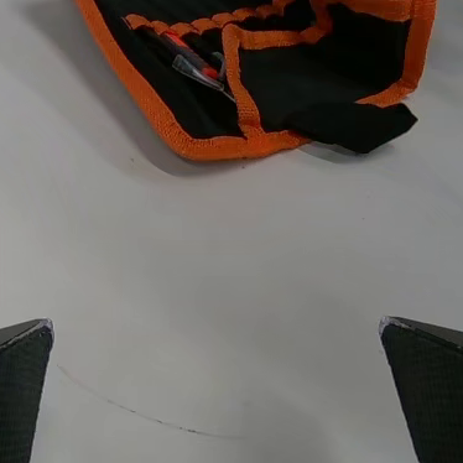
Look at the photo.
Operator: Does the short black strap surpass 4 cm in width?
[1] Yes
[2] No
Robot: 2
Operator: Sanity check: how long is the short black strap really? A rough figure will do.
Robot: 5 cm
